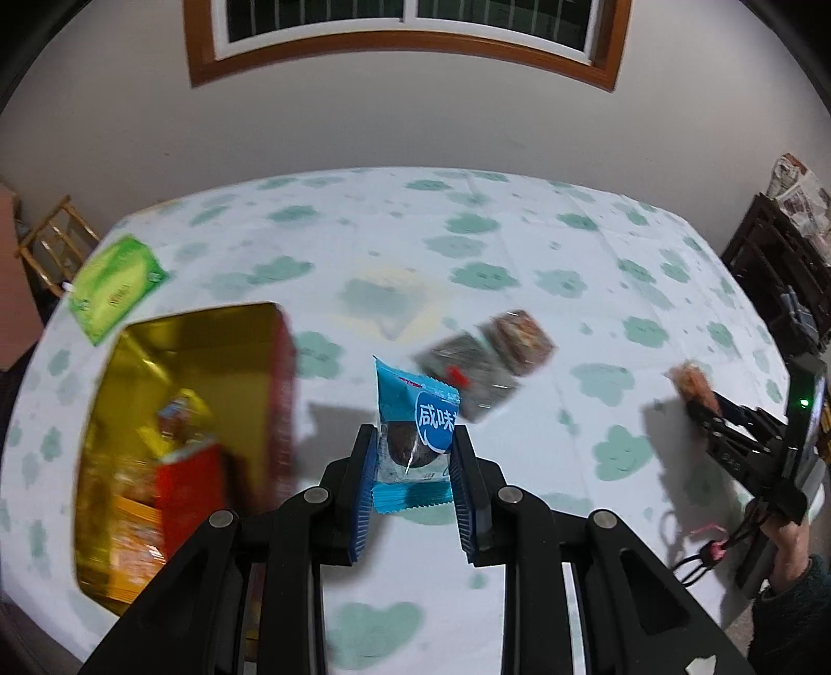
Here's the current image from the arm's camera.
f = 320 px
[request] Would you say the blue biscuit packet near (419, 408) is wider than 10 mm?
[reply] Yes
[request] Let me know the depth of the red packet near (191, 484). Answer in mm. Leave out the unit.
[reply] 149
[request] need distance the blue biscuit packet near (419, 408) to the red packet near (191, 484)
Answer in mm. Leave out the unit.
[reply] 156
